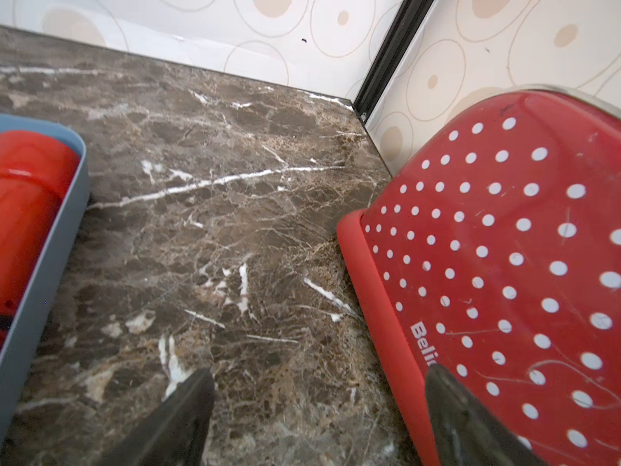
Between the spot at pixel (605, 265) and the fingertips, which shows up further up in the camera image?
The spot at pixel (605, 265)

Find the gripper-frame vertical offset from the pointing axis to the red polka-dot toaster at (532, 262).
Up 0.6 in

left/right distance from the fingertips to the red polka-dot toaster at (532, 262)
Right 4.2 in

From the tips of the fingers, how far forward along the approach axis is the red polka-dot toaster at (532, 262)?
Approximately 1.9 in

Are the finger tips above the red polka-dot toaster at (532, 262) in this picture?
No

